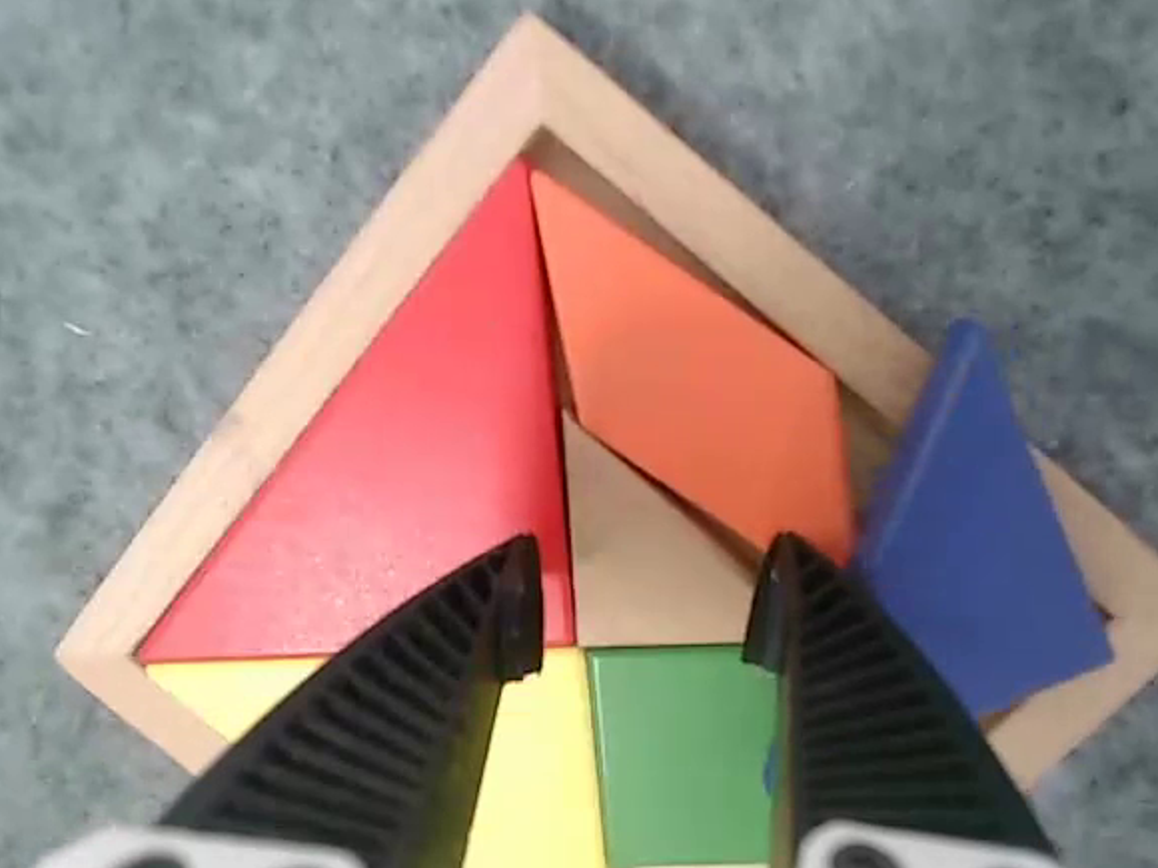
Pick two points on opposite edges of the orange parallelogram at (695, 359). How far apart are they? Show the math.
Actual size ≈ 2.8 cm
Edges: (625, 459), (736, 302)
Apparent size = sqrt((736 - 625)^2 + (459 - 302)^2) = 192 px
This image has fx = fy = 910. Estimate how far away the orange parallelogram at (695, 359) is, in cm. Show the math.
Distance = focal length * actual size / apparent size = 910 * 2.8 / 192 = 13.3 cm
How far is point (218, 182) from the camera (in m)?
0.146
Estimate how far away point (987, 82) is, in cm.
12.5
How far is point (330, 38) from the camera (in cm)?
13.8
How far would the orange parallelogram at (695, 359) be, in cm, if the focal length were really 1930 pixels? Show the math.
Distance = focal length * actual size / apparent size = 1930 * 2.8 / 192 = 28.1 cm
